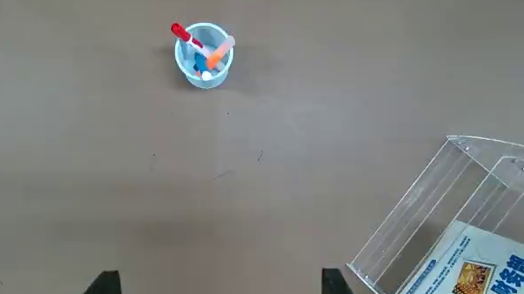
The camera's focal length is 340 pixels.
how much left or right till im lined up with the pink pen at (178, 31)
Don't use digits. left nine centimetres
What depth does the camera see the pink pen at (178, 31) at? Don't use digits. fifty centimetres
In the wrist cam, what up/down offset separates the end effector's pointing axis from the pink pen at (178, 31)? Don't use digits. up nineteen centimetres
